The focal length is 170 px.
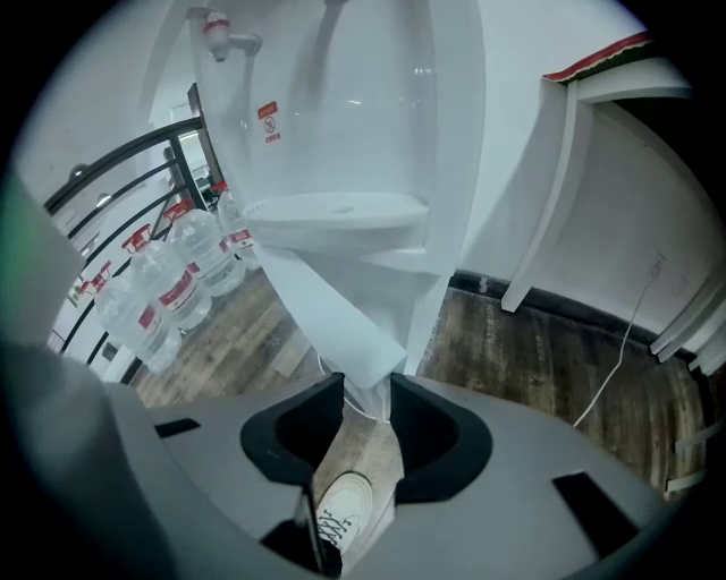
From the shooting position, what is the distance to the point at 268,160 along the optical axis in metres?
0.156

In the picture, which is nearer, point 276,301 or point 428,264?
point 428,264

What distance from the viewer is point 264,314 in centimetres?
67.5

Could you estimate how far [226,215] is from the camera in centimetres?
71.6

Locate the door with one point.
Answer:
(330,317)

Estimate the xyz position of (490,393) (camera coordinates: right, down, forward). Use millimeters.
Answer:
(345, 273, 364)

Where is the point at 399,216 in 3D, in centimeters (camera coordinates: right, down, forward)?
(2.5, -5.3, 11.2)

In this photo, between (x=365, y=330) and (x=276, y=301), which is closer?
(x=365, y=330)

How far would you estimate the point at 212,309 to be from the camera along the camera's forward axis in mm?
744

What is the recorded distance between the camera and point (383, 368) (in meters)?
0.105

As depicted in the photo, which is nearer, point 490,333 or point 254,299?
point 490,333

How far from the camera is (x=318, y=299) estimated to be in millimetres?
140

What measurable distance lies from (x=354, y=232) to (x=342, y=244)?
2.0 centimetres

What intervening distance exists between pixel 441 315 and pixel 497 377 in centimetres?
26.5

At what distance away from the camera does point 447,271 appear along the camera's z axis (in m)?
0.134

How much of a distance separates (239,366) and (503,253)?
3.233 ft

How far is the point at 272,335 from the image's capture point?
1.948ft

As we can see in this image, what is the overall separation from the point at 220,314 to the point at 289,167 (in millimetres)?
882
